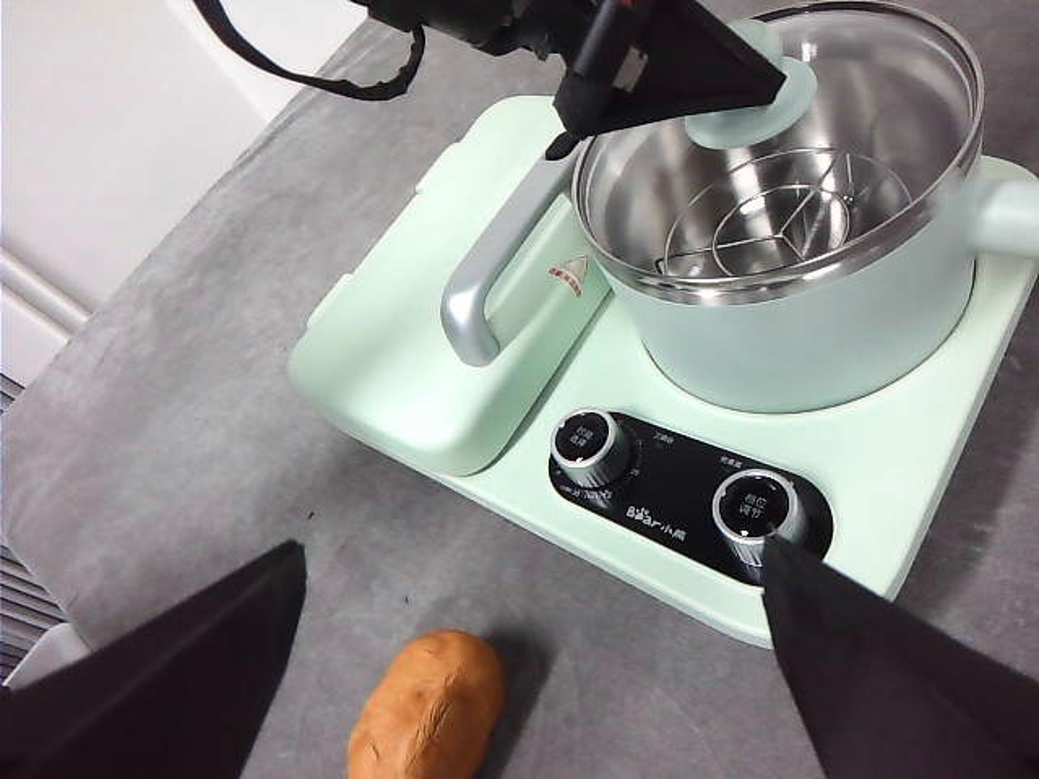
[request] will need to grip the knob located at x=590, y=442, how wide is it
I need it in meters. Leave out the unit.
[reply] 0.033
[request] Estimate depth: the potato. I need it in meters. Leave out the unit.
[reply] 0.322
[request] Estimate depth: the knob located at x=590, y=442. I need it in meters. Leave out the unit.
[reply] 0.334
